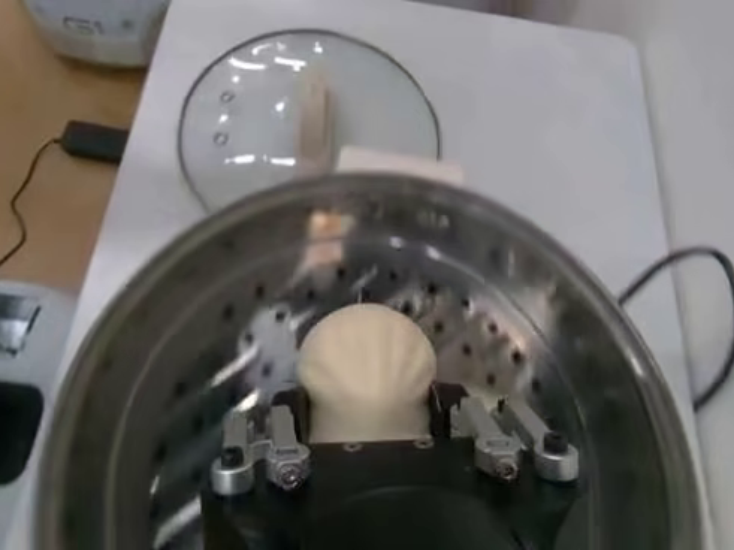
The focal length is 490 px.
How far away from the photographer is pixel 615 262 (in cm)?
53.7

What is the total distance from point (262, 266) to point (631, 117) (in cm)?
53.7

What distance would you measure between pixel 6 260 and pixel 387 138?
109.5cm

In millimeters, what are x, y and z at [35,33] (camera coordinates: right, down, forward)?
(-987, -717, 1418)

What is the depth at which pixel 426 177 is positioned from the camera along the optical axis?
0.954 feet

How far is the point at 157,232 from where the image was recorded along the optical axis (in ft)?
1.62

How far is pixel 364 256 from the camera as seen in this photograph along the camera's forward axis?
0.950ft

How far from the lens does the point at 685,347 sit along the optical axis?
0.51 metres

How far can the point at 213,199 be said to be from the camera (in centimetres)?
51.3

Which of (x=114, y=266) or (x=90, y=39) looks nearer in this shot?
(x=114, y=266)

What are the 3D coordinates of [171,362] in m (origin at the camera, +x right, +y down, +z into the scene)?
(-0.113, 0.051, 0.278)

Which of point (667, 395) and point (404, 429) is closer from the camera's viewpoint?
point (404, 429)

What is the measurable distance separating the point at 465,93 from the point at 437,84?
0.118ft

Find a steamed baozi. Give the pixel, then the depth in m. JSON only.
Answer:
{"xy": [367, 354], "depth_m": 0.226}

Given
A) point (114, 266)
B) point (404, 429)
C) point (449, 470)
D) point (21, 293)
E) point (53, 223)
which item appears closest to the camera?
point (449, 470)

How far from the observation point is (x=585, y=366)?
274mm

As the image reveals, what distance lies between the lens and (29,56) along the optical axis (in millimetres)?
1390

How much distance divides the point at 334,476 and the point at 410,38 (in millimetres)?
604
